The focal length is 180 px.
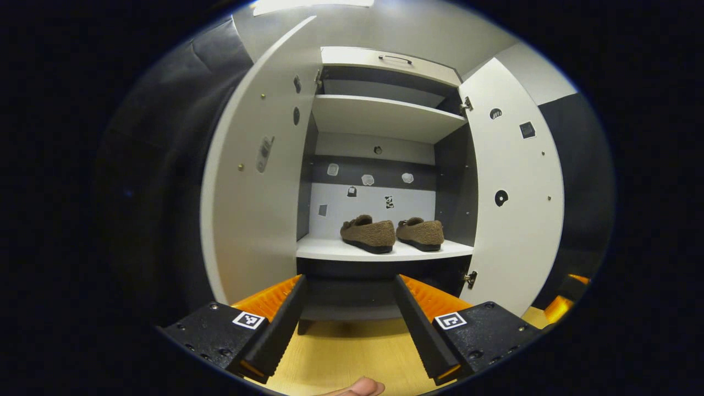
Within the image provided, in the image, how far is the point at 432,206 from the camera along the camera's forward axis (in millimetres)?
657

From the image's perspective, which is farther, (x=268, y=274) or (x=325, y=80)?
(x=325, y=80)

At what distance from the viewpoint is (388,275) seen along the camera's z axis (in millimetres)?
638

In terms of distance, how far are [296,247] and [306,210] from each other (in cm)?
22.2

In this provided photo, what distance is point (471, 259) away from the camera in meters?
0.370

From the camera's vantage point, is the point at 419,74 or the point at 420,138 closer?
the point at 419,74

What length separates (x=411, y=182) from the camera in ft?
2.153

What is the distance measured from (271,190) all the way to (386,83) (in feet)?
1.875

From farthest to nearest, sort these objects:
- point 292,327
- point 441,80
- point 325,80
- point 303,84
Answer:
point 325,80, point 441,80, point 303,84, point 292,327

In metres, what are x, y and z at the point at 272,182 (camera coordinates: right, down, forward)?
(-0.111, -0.030, 0.226)

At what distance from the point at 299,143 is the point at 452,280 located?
0.606 metres

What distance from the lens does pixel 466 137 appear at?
423mm

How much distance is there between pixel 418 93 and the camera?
507mm

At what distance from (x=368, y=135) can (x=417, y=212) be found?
39.4cm

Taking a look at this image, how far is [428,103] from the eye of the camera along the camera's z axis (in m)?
0.565

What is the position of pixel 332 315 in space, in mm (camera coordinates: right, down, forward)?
(-51, 331, 360)

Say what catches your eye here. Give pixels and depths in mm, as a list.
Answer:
- shoe cabinet (385, 119): 506 mm

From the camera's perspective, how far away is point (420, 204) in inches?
25.88
